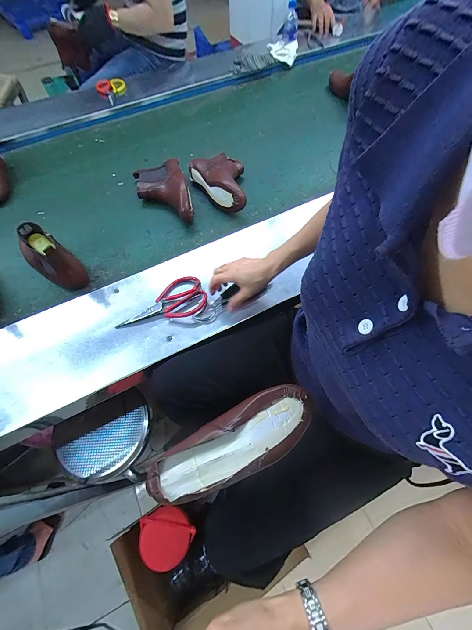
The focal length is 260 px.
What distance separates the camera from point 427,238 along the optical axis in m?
0.172

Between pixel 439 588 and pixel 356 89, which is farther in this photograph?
pixel 439 588

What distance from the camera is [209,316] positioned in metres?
0.560

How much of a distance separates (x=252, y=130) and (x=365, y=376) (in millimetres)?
944

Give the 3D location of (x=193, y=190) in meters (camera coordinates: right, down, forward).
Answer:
(-0.129, -0.377, 0.778)

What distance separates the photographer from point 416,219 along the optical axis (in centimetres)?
16.9

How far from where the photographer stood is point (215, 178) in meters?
0.703

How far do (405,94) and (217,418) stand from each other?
384mm

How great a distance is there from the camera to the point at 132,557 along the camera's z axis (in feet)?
2.355

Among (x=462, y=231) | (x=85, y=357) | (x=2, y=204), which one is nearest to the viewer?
(x=462, y=231)

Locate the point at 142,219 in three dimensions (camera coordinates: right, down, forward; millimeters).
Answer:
(-266, -274, 736)

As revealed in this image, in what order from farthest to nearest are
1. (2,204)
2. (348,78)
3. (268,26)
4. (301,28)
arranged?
1. (268,26)
2. (301,28)
3. (348,78)
4. (2,204)

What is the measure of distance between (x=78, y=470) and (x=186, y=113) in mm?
1201

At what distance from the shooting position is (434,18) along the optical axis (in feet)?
0.523

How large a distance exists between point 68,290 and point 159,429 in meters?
0.763

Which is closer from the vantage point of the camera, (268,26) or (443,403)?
(443,403)

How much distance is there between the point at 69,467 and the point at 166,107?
1.219 metres

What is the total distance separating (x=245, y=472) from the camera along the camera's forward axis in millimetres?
325

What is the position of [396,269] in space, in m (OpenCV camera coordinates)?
(0.109, -0.031, 0.175)

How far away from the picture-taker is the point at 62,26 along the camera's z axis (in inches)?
35.72

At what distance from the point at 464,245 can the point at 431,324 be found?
0.054 metres

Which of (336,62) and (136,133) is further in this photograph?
(336,62)

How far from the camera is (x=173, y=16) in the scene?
881mm
